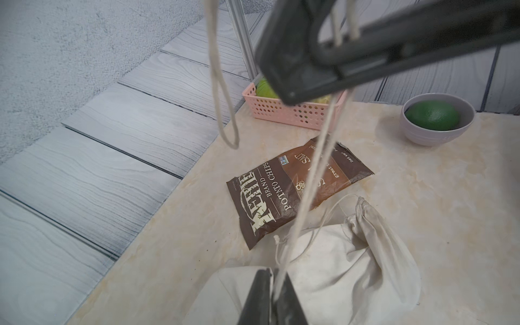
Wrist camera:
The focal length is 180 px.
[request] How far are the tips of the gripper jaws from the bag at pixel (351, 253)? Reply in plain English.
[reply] It's 7.5 inches.
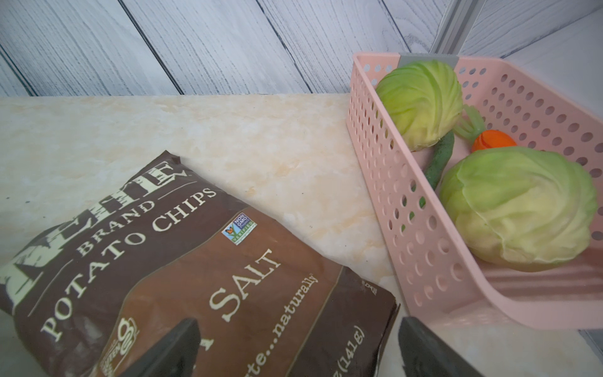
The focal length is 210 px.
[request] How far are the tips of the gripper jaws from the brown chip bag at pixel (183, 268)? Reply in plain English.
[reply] It's 3.6 inches.
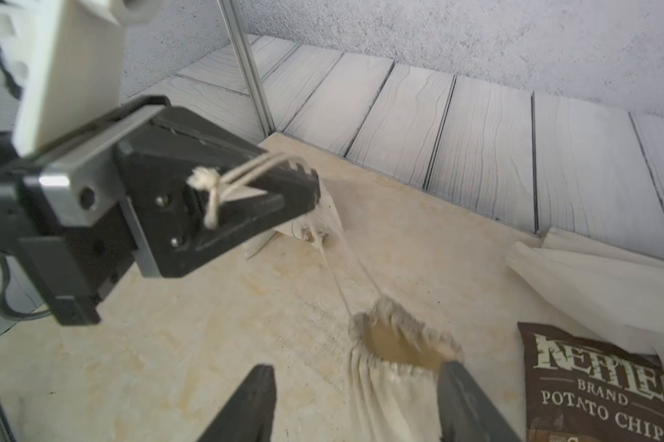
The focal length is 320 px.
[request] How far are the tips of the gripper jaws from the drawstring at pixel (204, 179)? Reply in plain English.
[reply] It's 3.5 inches.
